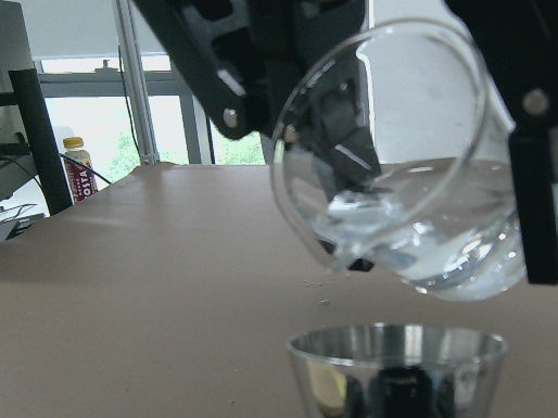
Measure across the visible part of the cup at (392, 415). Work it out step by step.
True size ≈ 3.6 cm
Opposite edges: (307, 415), (486, 415)
Size in the image = 486 − 307 = 179 px
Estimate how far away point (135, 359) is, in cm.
46.6
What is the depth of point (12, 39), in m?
0.913
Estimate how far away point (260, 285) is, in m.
0.599
